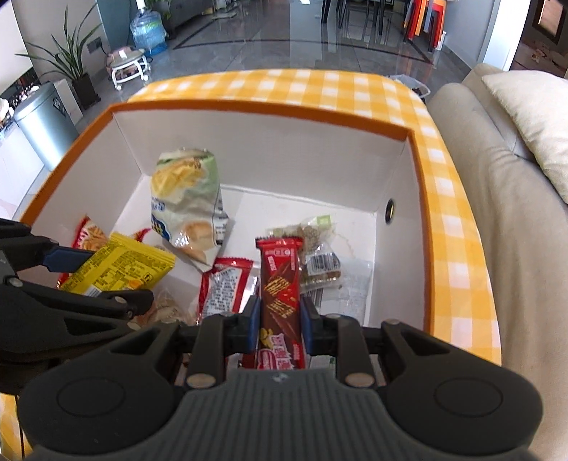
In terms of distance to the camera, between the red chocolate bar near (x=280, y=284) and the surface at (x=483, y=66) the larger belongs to the surface at (x=483, y=66).
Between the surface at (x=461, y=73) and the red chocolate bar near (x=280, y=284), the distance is 244.5 cm.
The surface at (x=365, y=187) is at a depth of 24.8 cm.
